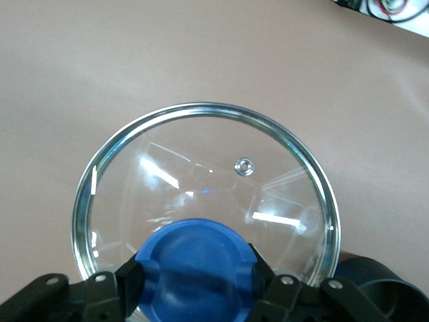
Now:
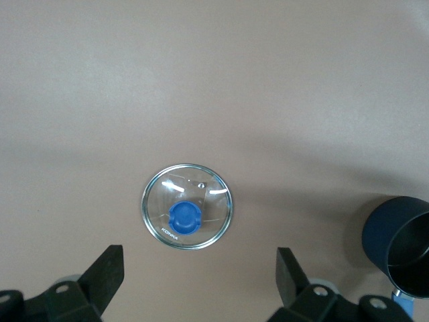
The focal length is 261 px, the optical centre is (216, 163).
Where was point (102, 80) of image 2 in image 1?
[88, 85]
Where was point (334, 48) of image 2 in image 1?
[319, 97]
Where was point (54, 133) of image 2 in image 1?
[32, 126]
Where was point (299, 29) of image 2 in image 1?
[287, 73]
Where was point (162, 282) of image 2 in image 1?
hidden
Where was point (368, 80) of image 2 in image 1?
[348, 134]
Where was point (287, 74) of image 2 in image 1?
[268, 113]
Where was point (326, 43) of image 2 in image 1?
[312, 91]
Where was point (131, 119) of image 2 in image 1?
[108, 126]
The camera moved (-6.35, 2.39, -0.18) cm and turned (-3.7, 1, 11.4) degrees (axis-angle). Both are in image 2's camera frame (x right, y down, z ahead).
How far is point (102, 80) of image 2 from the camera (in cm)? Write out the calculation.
In image 1: (88, 85)
Lens distortion: small
With the camera's turn undone = (88, 85) rotated by (3.7, -1, -11.4) degrees = (65, 94)
Parallax in x = 65 - 102 = -37 px
Pixels from centre = 65 - 216 = -151 px
Depth = (focal length · move right - pixels from centre · move ahead) / parallax = (261 · (-6.35) - (-151) · (-0.18)) / (-37) = (-1657.35 - 27.18) / (-37) = -1684.53 / (-37) = 45.5 cm
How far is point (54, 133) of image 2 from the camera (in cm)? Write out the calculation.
In image 1: (32, 126)
Lens distortion: small
With the camera's turn undone = (32, 126) rotated by (3.7, -1, -11.4) degrees = (18, 147)
Parallax in x = 18 - 54 = -36 px
Pixels from centre = 18 - 216 = -198 px
Depth = (focal length · move right - pixels from centre · move ahead) / parallax = (261 · (-6.35) - (-198) · (-0.18)) / (-36) = (-1657.35 - 35.64) / (-36) = -1692.99 / (-36) = 47.0 cm
